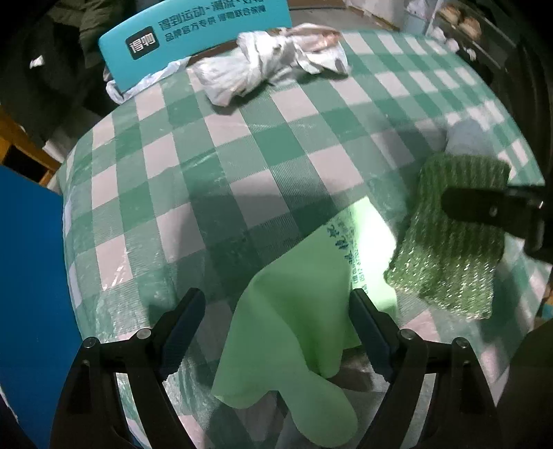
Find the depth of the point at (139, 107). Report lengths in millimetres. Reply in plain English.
Around 147 millimeters.
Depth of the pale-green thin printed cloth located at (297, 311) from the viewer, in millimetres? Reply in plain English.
Roughly 104 millimeters from the viewpoint.
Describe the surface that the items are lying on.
They are on a table covered in a checked pattern.
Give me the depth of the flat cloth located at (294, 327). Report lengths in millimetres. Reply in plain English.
It's roughly 101 millimeters from the lens.
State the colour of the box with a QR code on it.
The box is teal blue with white printing.
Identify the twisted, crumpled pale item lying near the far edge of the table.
It looks like a crumpled piece of cloth or similar soft material, twisted into a knot-like shape.
